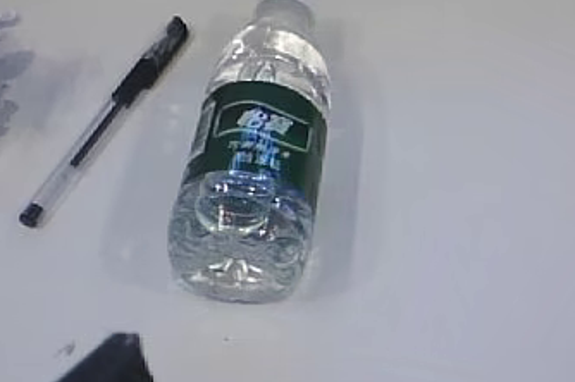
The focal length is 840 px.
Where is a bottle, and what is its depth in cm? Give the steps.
Pixel: (245, 205)
Endpoints: (196, 136), (320, 161)
Size in pixels = √((320 − 196)² + (161 − 136)²) = 126 px
Physical size ≈ 5.5 cm
Depth = focal length × physical size ÷ size in pixels = 840 × 5.5 ÷ 126 = 36.7 cm
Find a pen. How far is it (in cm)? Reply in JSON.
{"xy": [157, 55], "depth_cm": 46.0}
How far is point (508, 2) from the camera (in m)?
0.510
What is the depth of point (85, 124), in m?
0.438
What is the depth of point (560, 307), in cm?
38.0
